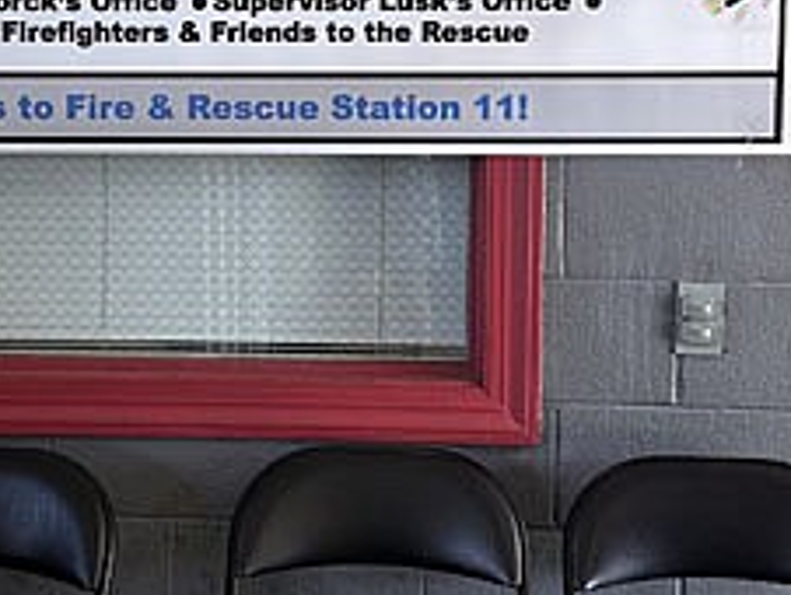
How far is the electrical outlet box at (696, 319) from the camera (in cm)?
305.3
